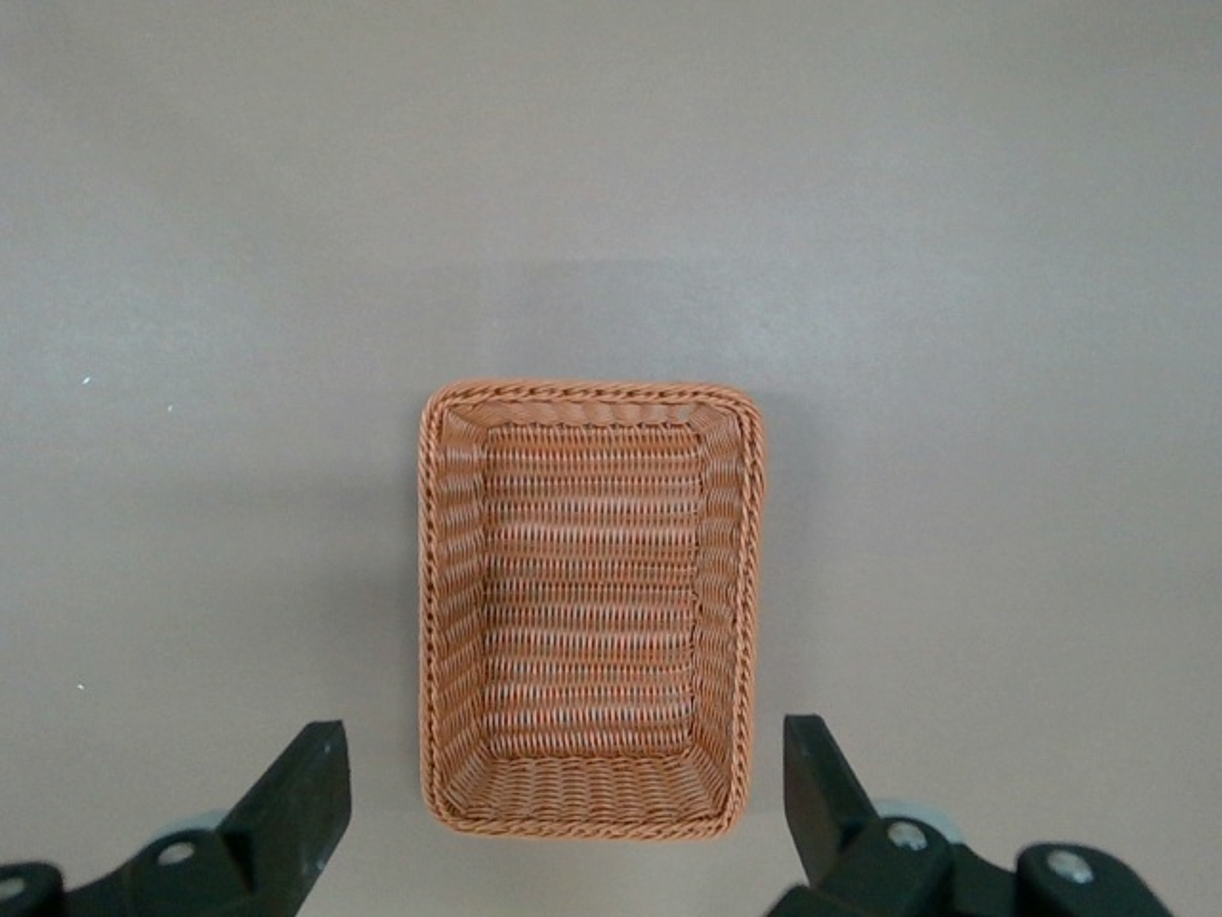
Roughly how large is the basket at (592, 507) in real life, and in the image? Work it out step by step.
Actual size ≈ 33.3 cm
Edge pixels: (591, 384), (591, 835)
Apparent size = 835 - 384 = 451 px
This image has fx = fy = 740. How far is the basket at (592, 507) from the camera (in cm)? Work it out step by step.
Depth = focal length * actual size / apparent size = 740 * 33.3 / 451 = 54.6 cm
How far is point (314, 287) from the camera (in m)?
0.574
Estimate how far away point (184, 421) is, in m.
0.584
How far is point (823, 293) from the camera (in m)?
0.568
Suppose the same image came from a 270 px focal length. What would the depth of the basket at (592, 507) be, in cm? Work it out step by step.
Depth = focal length * actual size / apparent size = 270 * 33.3 / 451 = 19.9 cm
